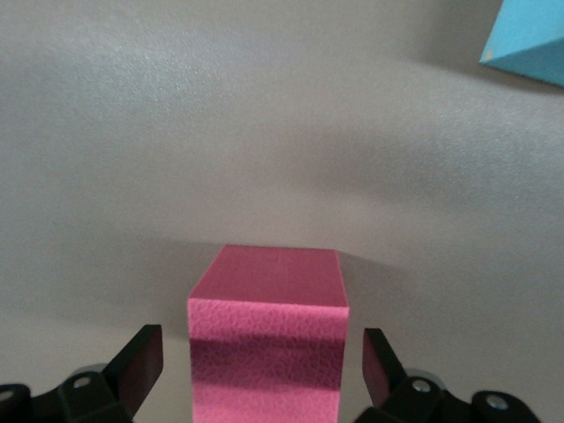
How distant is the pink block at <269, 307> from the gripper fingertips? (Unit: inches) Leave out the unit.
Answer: 2.0
